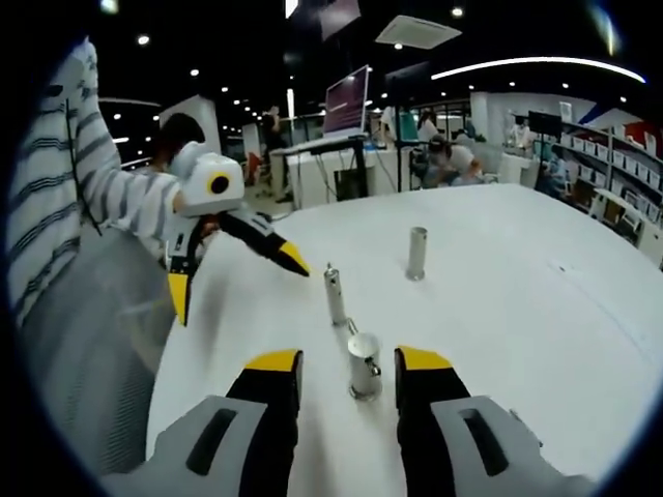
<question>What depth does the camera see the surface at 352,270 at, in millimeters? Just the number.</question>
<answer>299</answer>
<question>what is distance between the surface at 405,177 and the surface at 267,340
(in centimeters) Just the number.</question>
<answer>208.4</answer>
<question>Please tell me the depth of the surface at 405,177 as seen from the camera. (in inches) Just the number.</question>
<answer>78.2</answer>
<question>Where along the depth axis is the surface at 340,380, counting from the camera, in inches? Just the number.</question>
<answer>6.3</answer>
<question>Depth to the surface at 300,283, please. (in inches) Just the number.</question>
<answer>11.2</answer>
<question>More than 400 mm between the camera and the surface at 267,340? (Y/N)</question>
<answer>N</answer>
